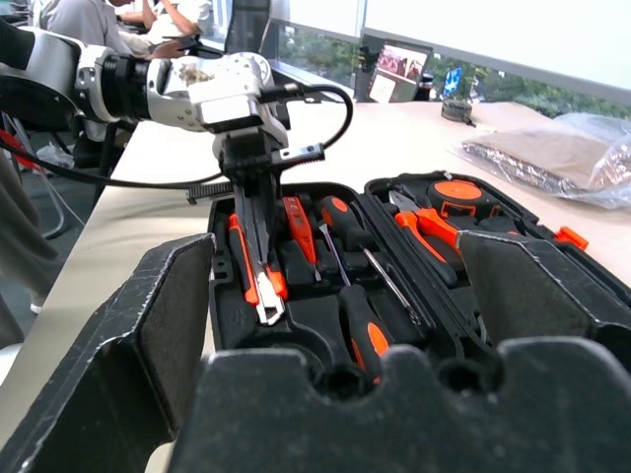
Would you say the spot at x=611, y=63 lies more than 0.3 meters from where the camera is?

Yep.

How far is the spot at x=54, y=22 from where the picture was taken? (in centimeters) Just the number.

101

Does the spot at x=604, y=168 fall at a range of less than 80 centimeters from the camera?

Yep.

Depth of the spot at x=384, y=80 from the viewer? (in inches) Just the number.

46

